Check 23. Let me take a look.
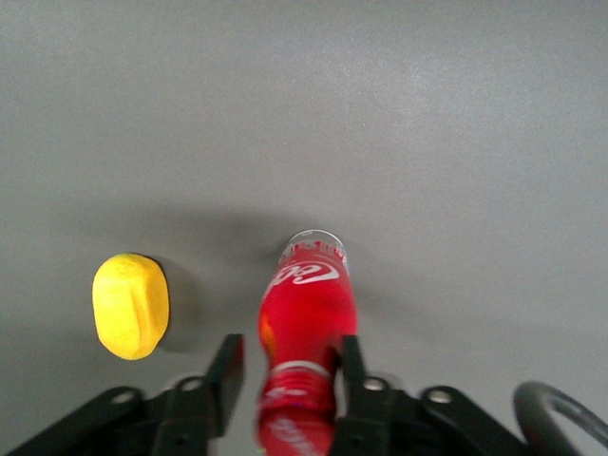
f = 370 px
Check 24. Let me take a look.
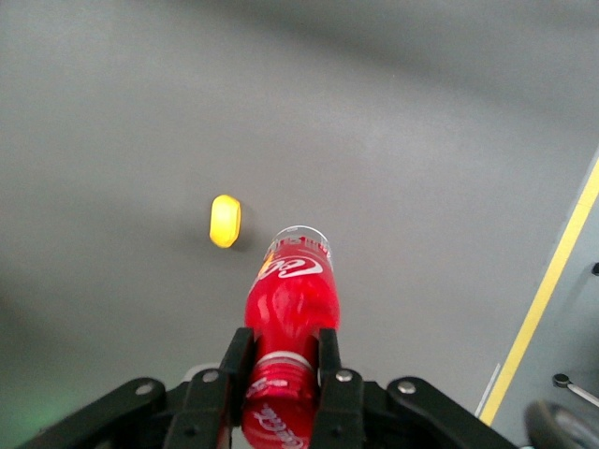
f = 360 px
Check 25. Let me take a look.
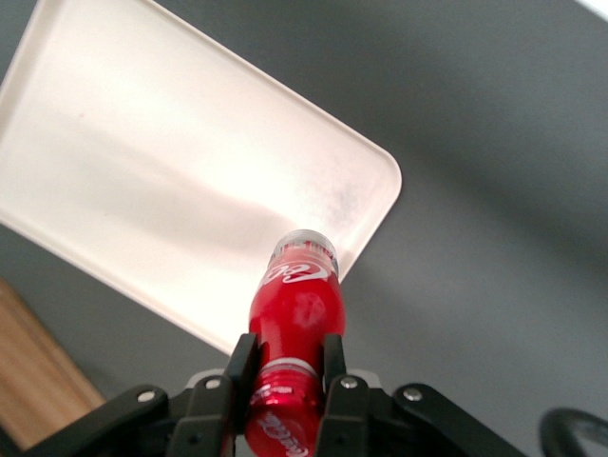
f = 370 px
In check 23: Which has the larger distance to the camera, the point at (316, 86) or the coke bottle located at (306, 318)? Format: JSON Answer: {"result": "point at (316, 86)"}
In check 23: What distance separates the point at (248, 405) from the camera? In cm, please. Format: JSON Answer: {"result_cm": 31.8}
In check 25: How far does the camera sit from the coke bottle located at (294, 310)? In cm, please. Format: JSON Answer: {"result_cm": 15.2}
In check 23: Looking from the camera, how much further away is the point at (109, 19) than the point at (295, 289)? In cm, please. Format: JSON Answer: {"result_cm": 8.9}
